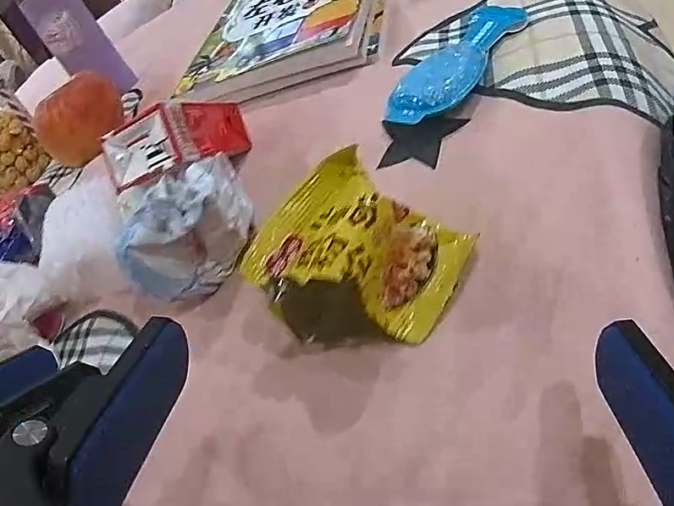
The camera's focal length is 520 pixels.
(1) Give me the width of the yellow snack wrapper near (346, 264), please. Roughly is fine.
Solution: Around 67 mm
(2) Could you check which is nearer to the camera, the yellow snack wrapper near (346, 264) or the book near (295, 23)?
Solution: The yellow snack wrapper
